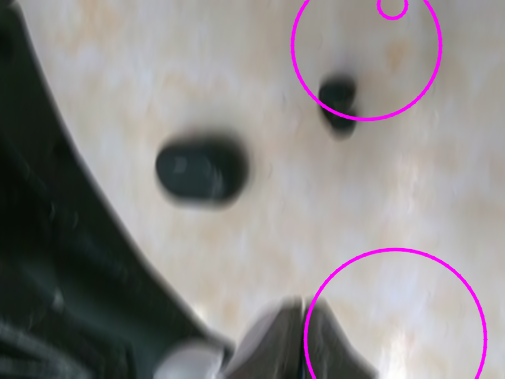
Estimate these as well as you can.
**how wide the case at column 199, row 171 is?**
About 3.8 centimetres

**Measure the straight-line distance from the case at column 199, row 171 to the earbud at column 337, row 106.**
About 9.8 centimetres

